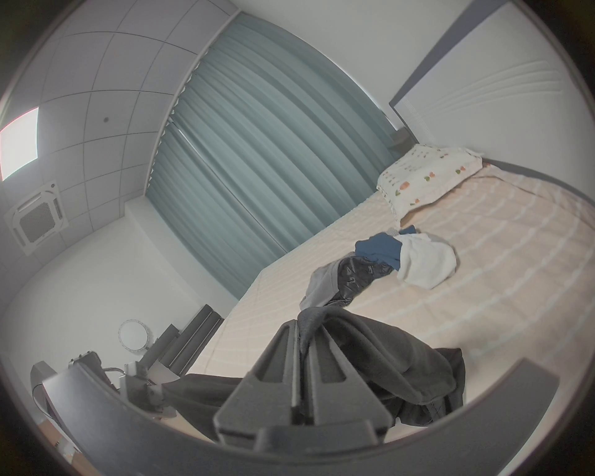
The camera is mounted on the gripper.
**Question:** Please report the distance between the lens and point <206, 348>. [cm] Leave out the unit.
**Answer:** 100.3

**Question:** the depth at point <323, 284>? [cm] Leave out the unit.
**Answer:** 48.3

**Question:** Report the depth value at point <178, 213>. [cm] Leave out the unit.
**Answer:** 224.9

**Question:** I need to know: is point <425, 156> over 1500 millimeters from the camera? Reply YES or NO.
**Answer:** NO

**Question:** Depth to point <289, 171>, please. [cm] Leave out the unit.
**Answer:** 152.6

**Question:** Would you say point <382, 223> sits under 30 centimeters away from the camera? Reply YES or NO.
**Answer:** NO

